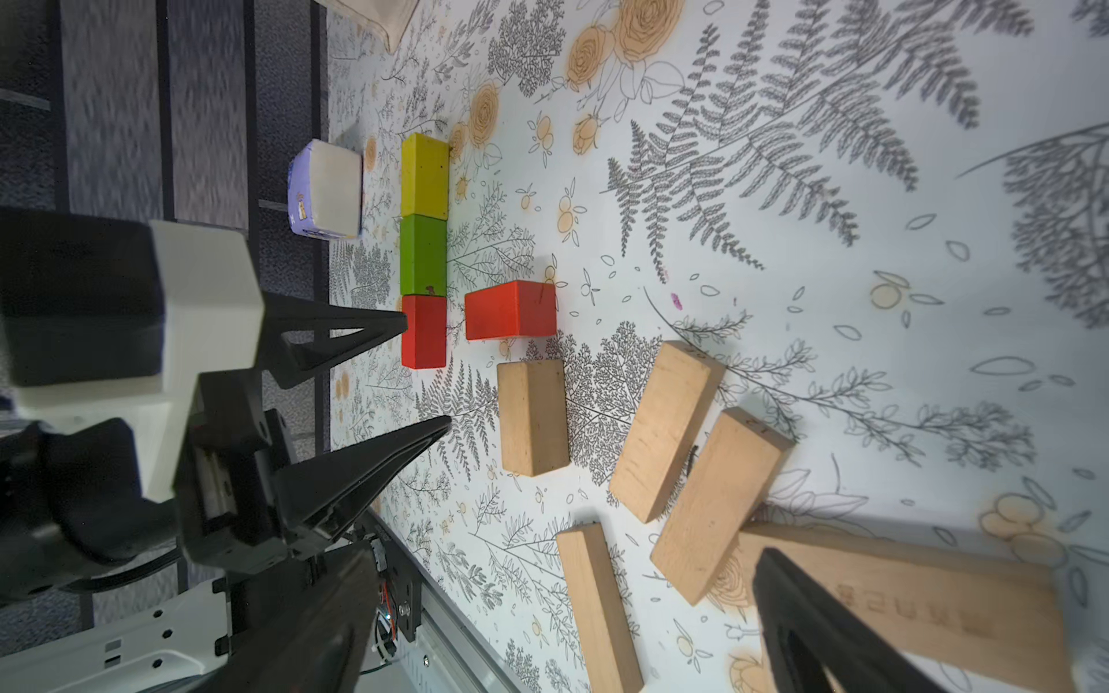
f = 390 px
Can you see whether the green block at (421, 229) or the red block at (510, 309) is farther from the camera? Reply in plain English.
The green block is more distant.
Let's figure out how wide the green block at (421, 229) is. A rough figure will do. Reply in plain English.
It's about 4 centimeters across.
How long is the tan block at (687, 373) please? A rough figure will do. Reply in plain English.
close to 8 centimeters
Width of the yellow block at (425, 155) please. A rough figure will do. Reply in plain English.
4 centimeters
